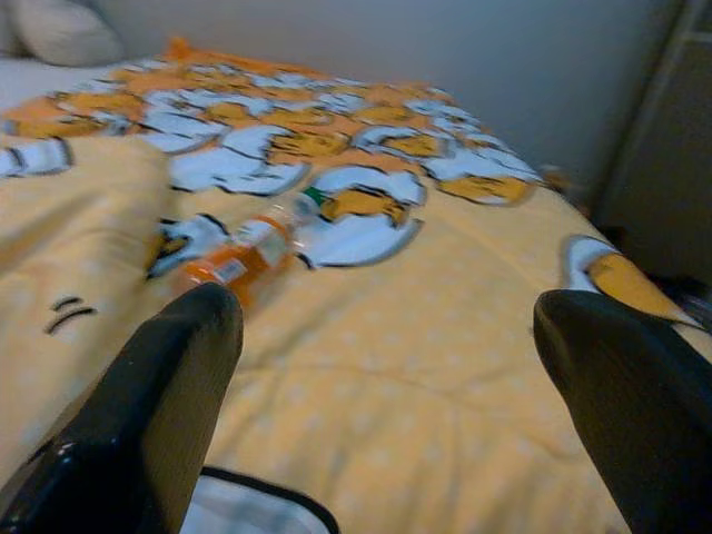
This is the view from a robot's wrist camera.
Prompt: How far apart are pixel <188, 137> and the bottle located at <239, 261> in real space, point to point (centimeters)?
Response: It comes to 40.5 centimeters.

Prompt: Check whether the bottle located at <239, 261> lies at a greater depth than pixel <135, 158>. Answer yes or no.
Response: no

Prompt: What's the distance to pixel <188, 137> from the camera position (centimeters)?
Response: I'd say 67.3 centimeters.

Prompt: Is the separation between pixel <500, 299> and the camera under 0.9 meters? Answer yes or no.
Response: yes

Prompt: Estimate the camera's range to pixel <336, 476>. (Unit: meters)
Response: It's about 0.259 meters away.

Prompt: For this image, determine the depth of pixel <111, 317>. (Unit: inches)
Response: About 11.0 inches.

